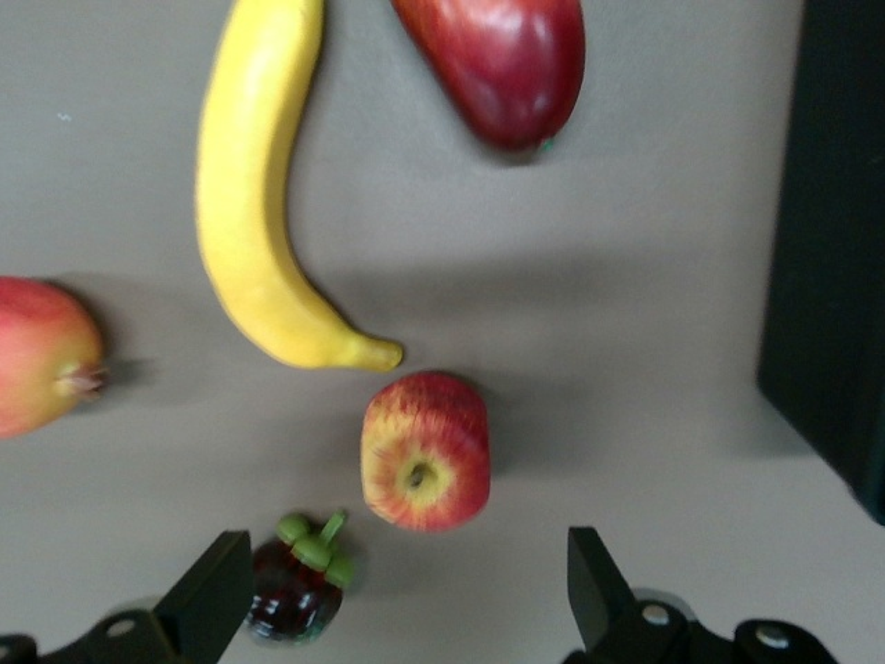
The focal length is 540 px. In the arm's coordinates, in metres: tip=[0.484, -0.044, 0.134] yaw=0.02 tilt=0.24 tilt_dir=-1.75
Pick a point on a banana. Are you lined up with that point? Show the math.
Banana: pixel (271, 38)
Where the gripper would land: (433, 410)
Offset right in the picture ≈ -0.062 m
Offset up in the picture ≈ 0.160 m
Picture right, in the arm's axes = (cos(yaw), sin(yaw)) = (cos(0.02), sin(0.02)) = (1.000, 0.020)
Picture up, in the arm's axes = (-sin(yaw), cos(yaw)) = (-0.020, 1.000)
Move = offset right × picture right + offset up × picture up = -0.062 × (1.000, 0.020) + 0.160 × (-0.020, 1.000) = (-0.065, 0.159) m
Goal = tip + move = (0.484, -0.044) + (-0.065, 0.159) = (0.419, 0.115) m
Length of the move = √((-0.065)² + 0.159²) = 0.172 m
Lined up (within 0.02 m)? 0.172 ≥ 0.02, so no
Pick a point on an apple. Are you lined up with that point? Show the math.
Apple: pixel (425, 471)
Where the gripper would land: (433, 410)
Offset right in the picture ≈ -0.004 m
Offset up in the picture ≈ -0.026 m
Picture right, in the arm's axes = (cos(yaw), sin(yaw)) = (cos(0.02), sin(0.02)) = (1.000, 0.020)
Picture up, in the arm's axes = (-sin(yaw), cos(yaw)) = (-0.020, 1.000)
Move = offset right × picture right + offset up × picture up = -0.004 × (1.000, 0.020) + (-0.026) × (-0.020, 1.000) = (-0.003, -0.026) m
Goal = tip + move = (0.484, -0.044) + (-0.003, -0.026) = (0.481, -0.070) m
Length of the move = √((-0.003)² + (-0.026)²) = 0.026 m
Lined up (within 0.02 m)? 0.026 ≥ 0.02, so no
